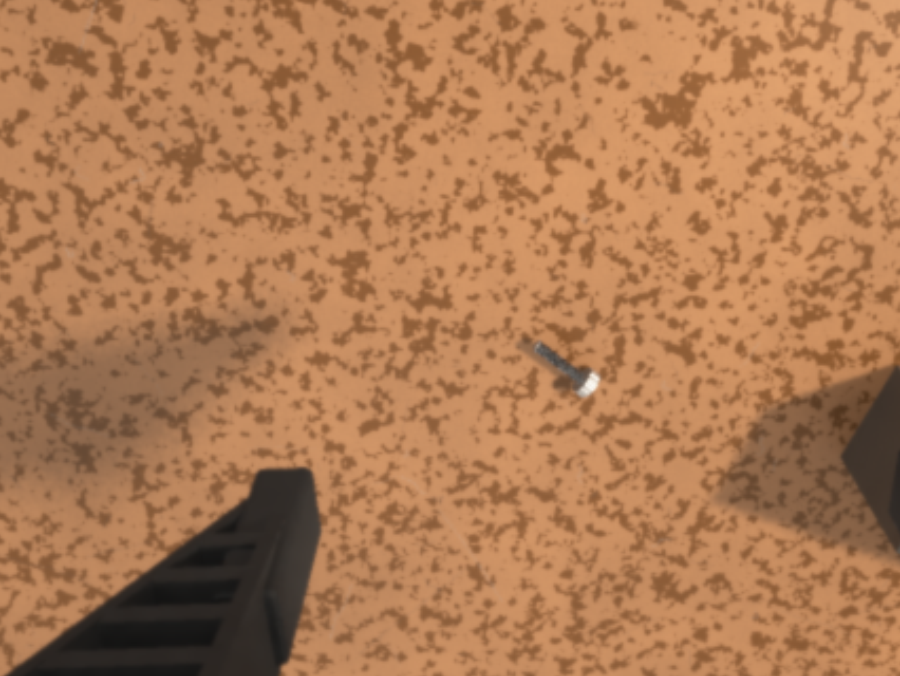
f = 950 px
Question: Advance the TCP 6cm along its approach direction: would it remain short of the bolt at (582, 379)?
A) No
B) Yes
Answer: B

Question: Where is pixel (1, 343) left-right relative to the gripper fingers, and how far?
A) 13.6cm to the left
B) 13.6cm to the right
Answer: A

